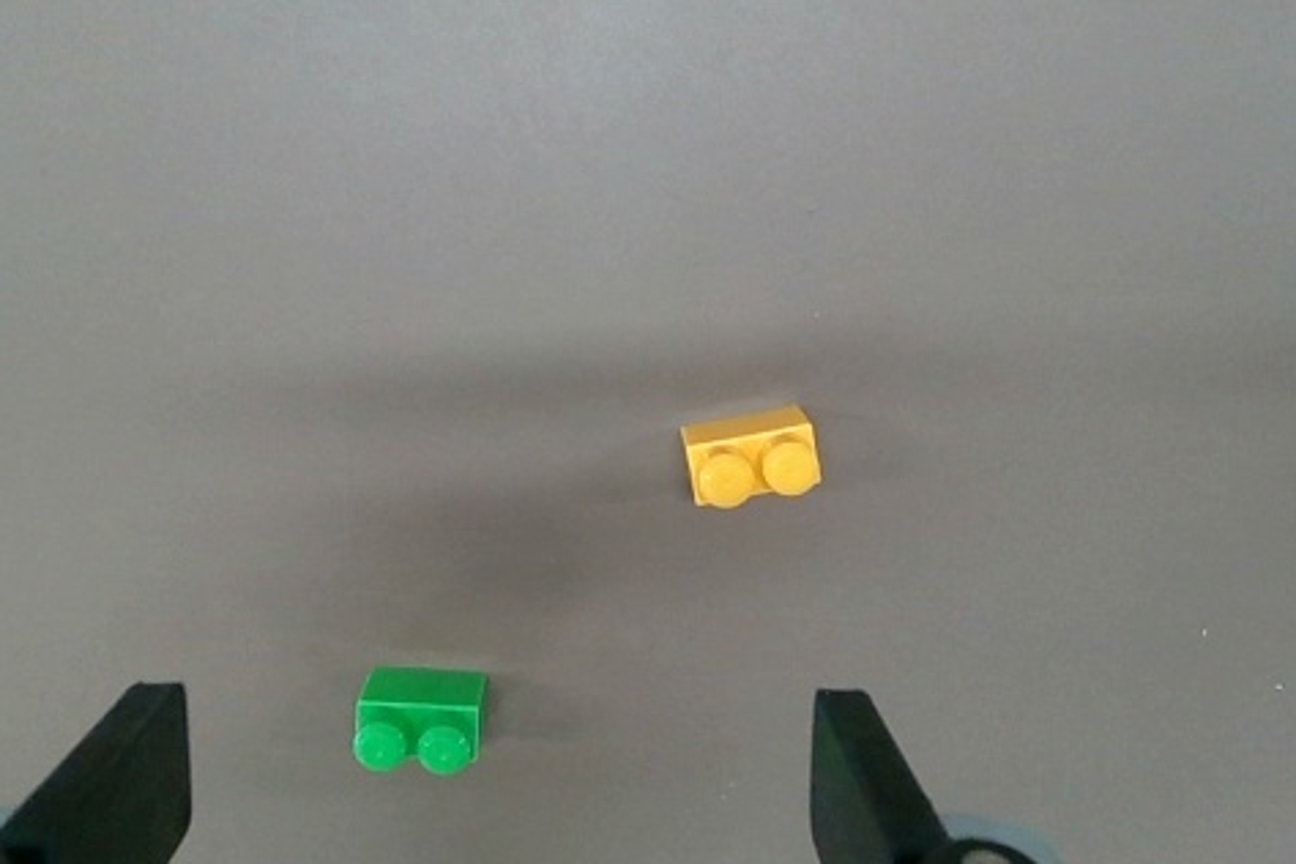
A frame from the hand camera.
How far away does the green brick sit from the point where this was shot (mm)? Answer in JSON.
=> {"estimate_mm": 540}
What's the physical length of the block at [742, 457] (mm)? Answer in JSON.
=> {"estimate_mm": 61}
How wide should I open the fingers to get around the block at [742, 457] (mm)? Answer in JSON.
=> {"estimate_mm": 40}
